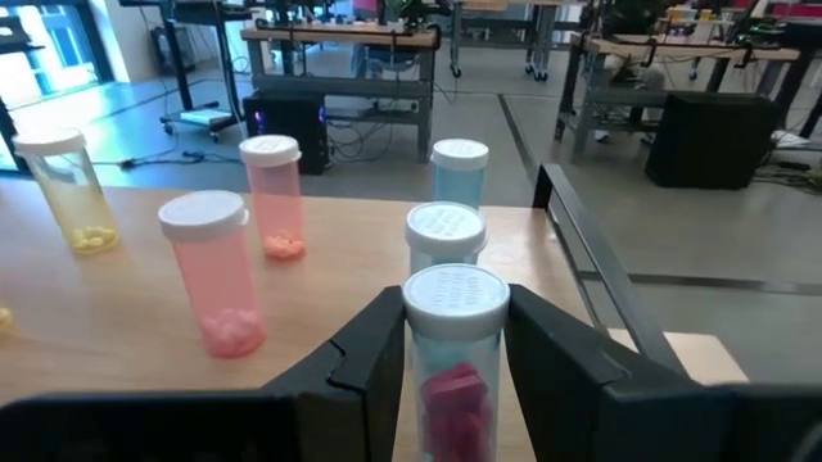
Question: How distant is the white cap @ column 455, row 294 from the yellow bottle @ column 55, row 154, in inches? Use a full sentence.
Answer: From the yellow bottle @ column 55, row 154 to the white cap @ column 455, row 294 it is 8.2 in.

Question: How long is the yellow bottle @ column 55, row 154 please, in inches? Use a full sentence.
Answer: Judging from the image, the yellow bottle @ column 55, row 154 is about 2.5 in long.

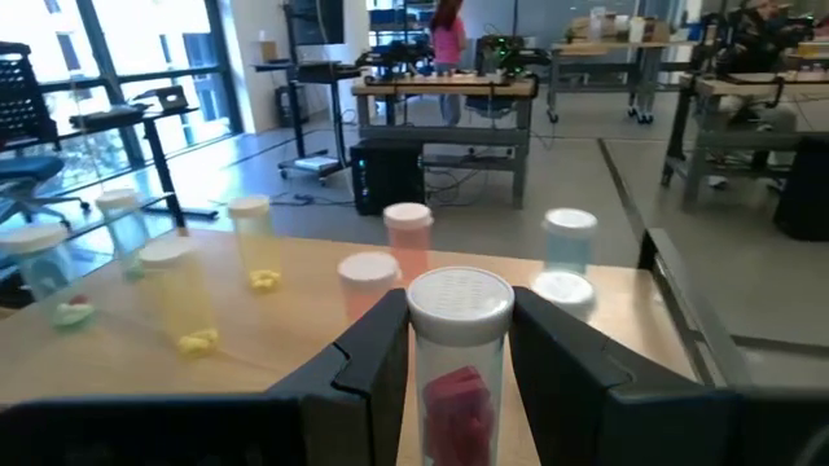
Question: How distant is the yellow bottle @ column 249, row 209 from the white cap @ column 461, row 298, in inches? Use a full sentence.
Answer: From the white cap @ column 461, row 298 to the yellow bottle @ column 249, row 209 it is 7.8 in.

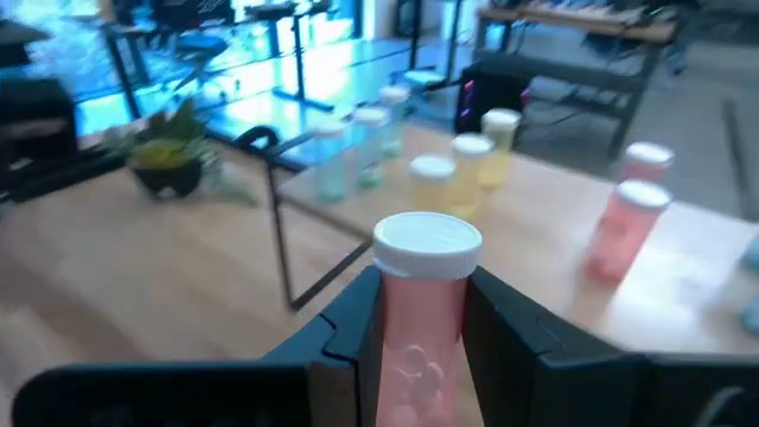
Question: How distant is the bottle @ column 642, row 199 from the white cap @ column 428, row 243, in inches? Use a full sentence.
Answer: From the white cap @ column 428, row 243 to the bottle @ column 642, row 199 it is 7.0 in.

